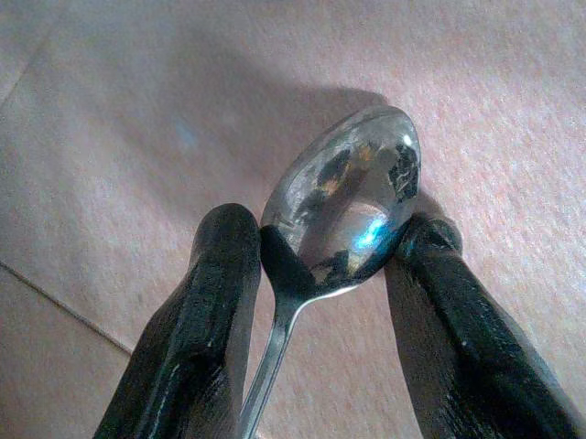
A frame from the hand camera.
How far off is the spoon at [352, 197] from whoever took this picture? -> 10.5 cm.
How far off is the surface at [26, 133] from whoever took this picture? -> 16.8 cm.
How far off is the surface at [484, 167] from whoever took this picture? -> 10.7 cm.
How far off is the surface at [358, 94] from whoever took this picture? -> 12.6 cm.
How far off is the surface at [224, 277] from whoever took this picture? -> 7.2 cm.
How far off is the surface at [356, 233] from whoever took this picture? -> 10.0 cm.
